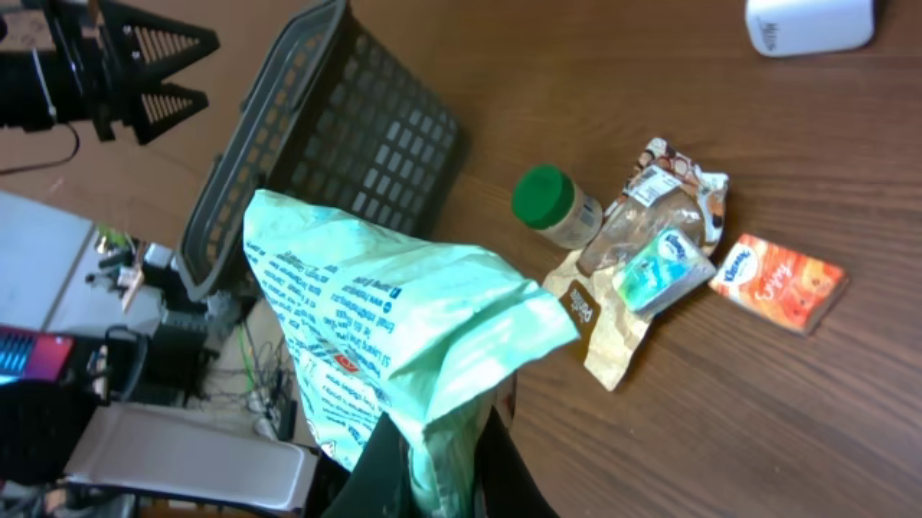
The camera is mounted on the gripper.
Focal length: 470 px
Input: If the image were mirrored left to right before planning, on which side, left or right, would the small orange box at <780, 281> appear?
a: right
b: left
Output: b
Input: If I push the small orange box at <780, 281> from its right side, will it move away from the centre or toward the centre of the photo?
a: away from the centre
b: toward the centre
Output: b
